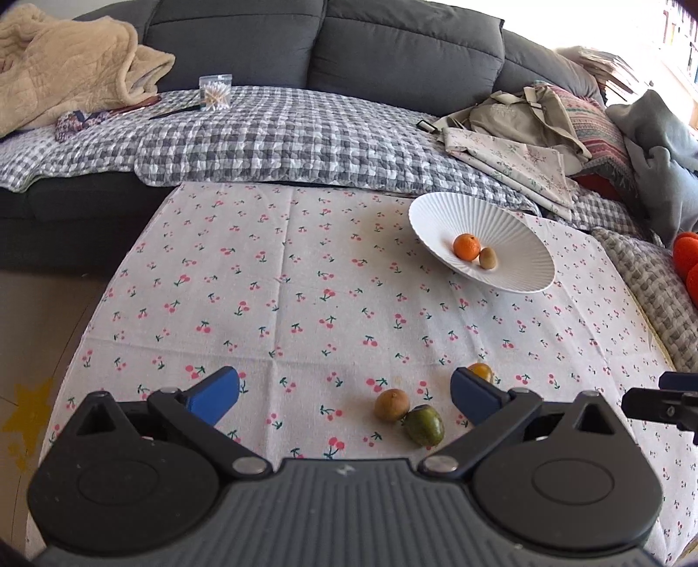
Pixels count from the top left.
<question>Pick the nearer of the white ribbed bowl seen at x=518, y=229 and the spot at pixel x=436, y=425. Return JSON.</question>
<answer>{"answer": "spot at pixel x=436, y=425"}</answer>
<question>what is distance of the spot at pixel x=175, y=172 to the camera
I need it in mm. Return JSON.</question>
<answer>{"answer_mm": 454}</answer>
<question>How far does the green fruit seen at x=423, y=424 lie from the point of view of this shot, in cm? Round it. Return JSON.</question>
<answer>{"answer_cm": 22}</answer>
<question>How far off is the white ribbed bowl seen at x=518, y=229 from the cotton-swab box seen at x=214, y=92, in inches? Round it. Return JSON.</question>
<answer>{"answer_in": 25}</answer>
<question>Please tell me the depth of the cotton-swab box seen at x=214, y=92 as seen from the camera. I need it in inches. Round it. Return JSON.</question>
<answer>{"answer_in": 21}</answer>
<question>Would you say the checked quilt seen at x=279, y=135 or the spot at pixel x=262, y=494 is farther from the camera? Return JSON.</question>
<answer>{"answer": "checked quilt seen at x=279, y=135"}</answer>
